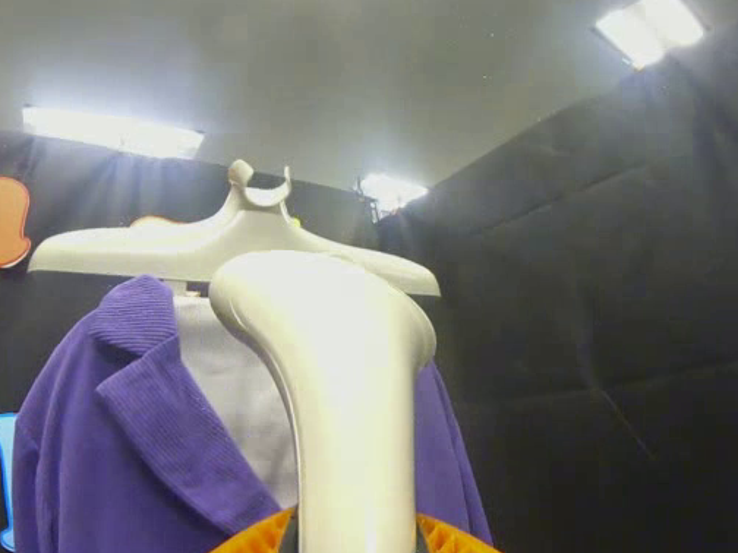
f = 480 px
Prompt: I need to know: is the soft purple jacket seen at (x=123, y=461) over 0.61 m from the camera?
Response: Nope

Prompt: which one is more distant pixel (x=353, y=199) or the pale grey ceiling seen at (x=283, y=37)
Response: The pale grey ceiling seen at (x=283, y=37)

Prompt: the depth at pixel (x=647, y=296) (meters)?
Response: Approximately 0.655 m

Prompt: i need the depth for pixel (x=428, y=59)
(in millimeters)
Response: Approximately 2188 mm

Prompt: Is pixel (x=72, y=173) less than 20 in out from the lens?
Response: Nope

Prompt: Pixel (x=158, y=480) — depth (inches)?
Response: Approximately 10.3 in

